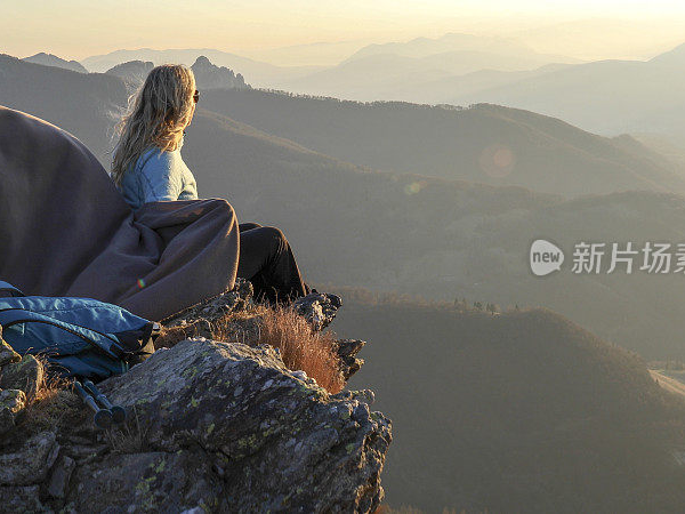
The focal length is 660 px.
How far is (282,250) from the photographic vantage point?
5.07m

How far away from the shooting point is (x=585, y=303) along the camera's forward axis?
237ft

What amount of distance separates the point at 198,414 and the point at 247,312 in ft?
5.91

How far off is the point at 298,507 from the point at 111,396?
102 centimetres

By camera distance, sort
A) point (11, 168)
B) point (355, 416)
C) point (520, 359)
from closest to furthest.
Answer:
point (355, 416), point (11, 168), point (520, 359)

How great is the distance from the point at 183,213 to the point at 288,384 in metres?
1.85

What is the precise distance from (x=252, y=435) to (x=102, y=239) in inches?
88.2

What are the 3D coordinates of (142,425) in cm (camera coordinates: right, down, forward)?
(-86, 72, 282)

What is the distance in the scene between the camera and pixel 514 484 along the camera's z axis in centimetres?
3690

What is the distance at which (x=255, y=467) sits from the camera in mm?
2835

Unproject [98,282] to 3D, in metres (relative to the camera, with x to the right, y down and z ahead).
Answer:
(-1.52, 0.16, 4.09)

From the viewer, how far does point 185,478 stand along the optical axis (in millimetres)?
2713

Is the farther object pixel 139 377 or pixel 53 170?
pixel 53 170

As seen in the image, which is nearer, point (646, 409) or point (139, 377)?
point (139, 377)

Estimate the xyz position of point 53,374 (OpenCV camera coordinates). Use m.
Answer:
(-1.34, 0.54, 3.02)

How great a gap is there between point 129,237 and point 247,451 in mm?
2104

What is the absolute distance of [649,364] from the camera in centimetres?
5608

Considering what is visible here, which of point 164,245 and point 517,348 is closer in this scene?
point 164,245

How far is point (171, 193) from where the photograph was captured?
467 cm

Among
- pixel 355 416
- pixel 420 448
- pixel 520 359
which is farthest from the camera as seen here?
pixel 520 359

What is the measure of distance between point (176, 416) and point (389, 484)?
116 ft

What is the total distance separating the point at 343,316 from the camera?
176 ft

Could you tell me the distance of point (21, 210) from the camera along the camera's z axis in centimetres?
423
